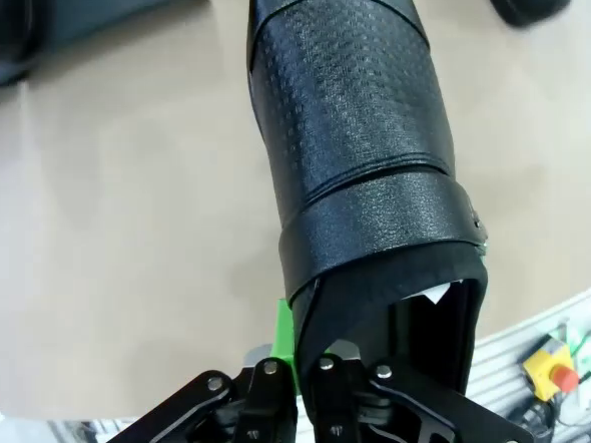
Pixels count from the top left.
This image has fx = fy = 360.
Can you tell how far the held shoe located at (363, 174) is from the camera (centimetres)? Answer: About 10.2 cm
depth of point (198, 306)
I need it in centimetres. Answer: About 33.0 cm
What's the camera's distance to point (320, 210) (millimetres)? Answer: About 105 mm
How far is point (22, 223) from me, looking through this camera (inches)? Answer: About 12.4 in
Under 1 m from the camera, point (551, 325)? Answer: Yes
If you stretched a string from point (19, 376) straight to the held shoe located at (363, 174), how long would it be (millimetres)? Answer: About 481 mm
